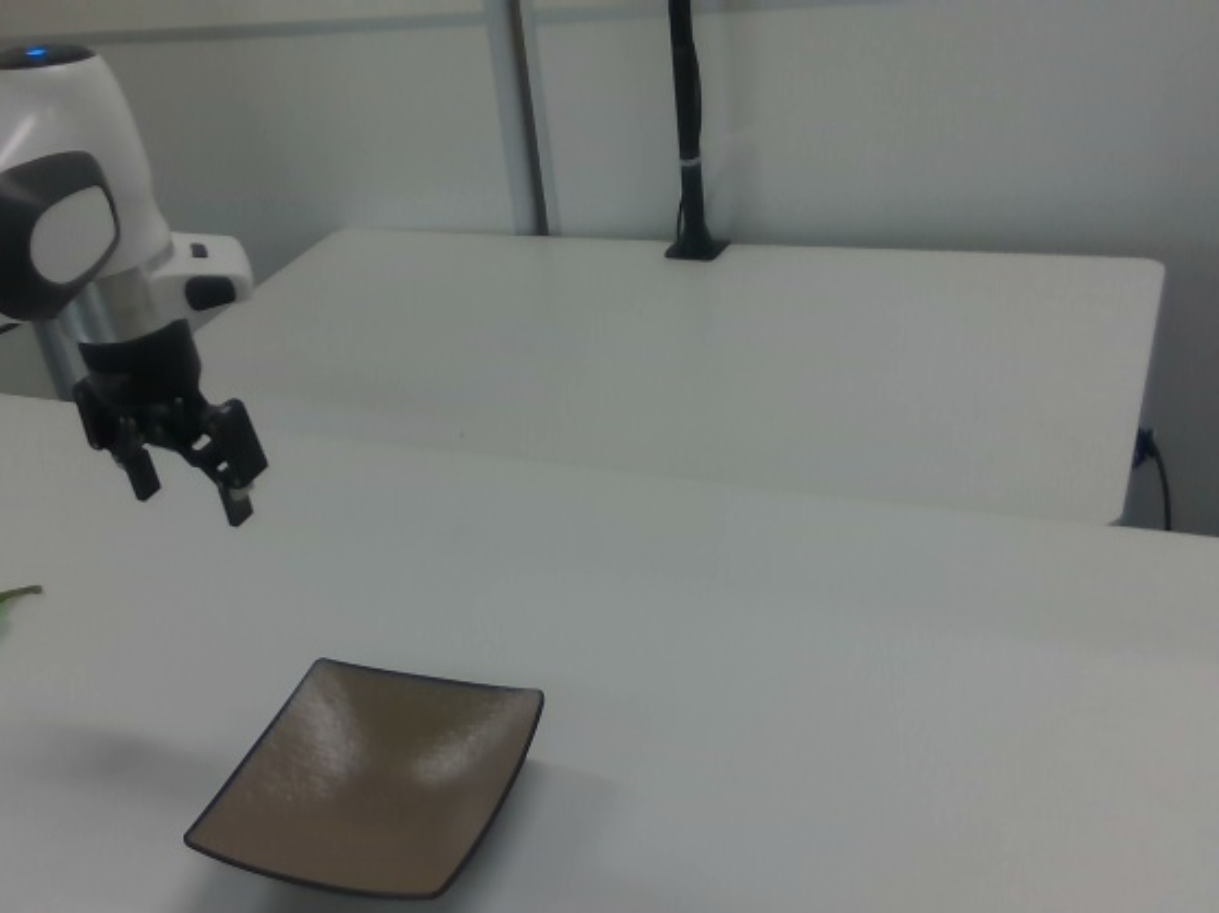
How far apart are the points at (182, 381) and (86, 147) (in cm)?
17.9
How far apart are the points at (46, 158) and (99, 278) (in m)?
0.095
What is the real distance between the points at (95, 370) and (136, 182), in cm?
13.9
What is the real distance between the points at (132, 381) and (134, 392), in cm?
0.9
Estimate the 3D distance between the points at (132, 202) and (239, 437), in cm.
17.8
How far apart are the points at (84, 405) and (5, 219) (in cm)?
25.9
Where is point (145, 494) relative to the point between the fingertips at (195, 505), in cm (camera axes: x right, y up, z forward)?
-4.2, 0.9, 1.3
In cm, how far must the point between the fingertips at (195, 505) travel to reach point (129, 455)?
6.1
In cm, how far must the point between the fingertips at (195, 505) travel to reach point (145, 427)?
8.0
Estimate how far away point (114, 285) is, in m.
0.848
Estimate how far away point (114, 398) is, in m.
0.910
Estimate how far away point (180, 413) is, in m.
0.929
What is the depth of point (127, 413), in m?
0.950
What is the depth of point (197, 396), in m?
0.932
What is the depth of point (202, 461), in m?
0.944
